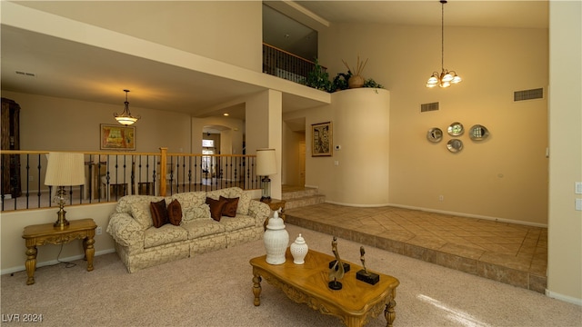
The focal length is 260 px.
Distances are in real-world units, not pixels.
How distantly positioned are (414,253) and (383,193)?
3183 millimetres

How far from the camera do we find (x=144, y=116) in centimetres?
823

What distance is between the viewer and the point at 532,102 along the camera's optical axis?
4754 millimetres

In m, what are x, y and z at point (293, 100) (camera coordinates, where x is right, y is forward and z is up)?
(0.06, 6.88, 1.67)

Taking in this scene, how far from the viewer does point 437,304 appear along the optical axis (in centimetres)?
254

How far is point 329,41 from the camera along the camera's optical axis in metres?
8.23

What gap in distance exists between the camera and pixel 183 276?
10.2ft

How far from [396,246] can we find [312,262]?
2.02 m

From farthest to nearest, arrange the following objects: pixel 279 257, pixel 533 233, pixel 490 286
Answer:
pixel 533 233, pixel 490 286, pixel 279 257

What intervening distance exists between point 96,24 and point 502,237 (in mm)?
6828

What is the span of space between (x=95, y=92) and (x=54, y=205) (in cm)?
364

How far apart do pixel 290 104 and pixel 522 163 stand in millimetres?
5255

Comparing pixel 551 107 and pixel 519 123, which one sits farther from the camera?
pixel 519 123

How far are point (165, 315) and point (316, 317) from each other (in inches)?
53.2

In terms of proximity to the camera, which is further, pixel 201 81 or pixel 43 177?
pixel 43 177

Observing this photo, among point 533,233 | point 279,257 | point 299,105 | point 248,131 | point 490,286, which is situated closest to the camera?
point 279,257

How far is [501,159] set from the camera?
16.7 feet

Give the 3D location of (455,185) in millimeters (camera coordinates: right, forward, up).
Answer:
(3583, 5691, -486)

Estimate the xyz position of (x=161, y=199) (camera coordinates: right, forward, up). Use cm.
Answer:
(-199, 400, -55)

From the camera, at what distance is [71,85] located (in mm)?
5754

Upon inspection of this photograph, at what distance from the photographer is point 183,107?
8.09 metres

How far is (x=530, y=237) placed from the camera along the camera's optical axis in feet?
13.3

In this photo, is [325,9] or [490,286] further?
[325,9]
